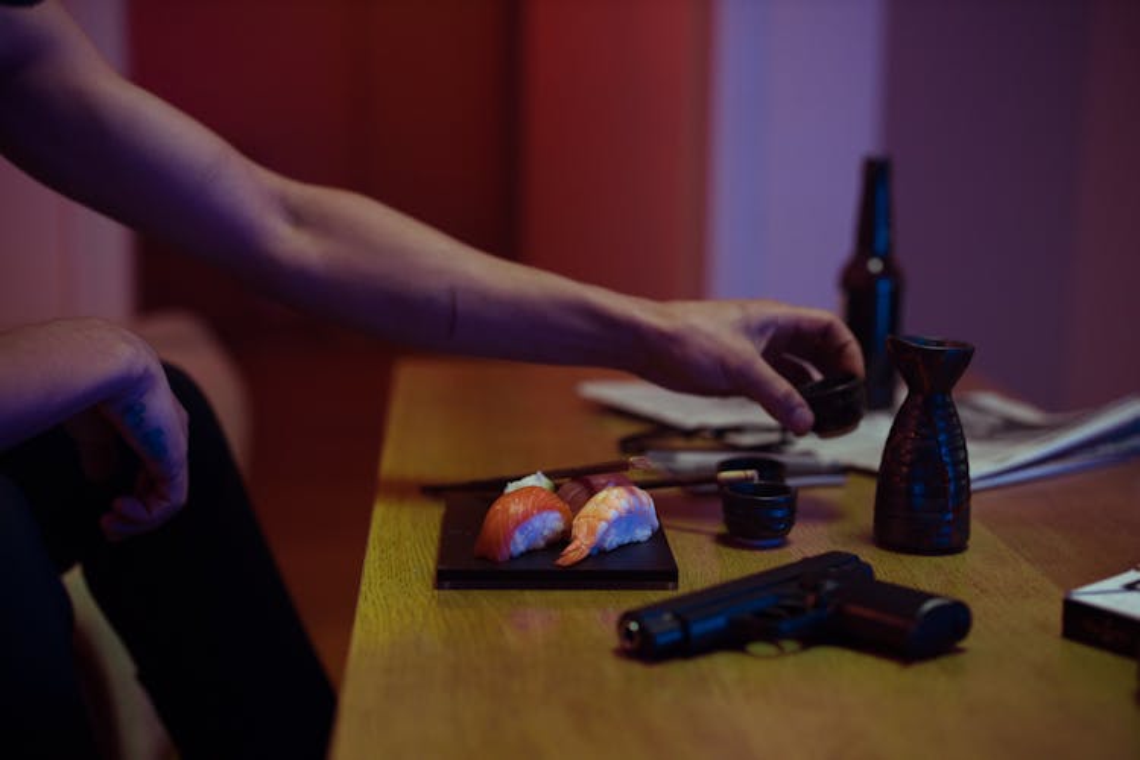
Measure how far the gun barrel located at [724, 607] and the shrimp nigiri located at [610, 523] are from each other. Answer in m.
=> 0.166 meters
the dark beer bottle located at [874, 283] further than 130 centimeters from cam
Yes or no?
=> yes
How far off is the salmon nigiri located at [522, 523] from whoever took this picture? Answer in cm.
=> 138.7 centimeters
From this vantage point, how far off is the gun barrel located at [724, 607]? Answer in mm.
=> 1250 millimeters
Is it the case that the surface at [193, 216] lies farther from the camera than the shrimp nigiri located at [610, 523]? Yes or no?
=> yes
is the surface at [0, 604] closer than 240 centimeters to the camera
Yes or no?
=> yes
